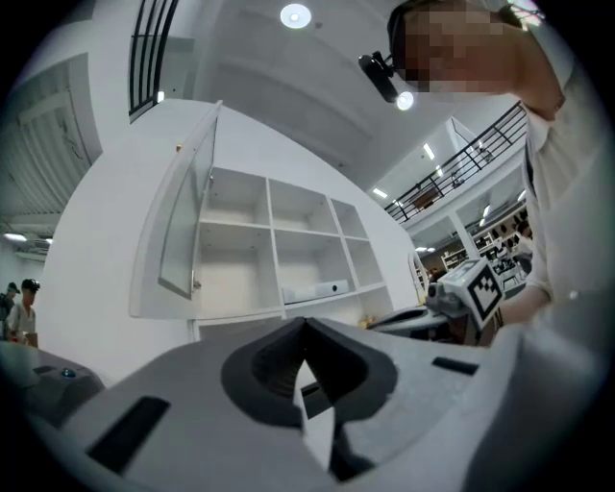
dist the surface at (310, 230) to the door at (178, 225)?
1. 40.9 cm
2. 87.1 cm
2
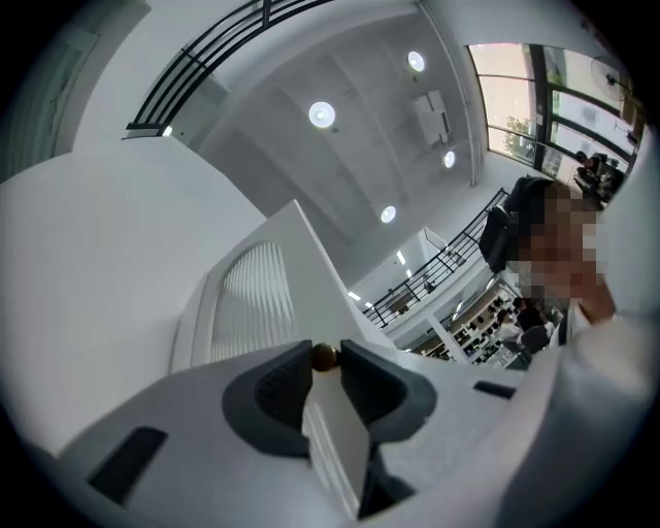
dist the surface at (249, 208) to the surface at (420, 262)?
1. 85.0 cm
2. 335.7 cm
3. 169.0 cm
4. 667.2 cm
4
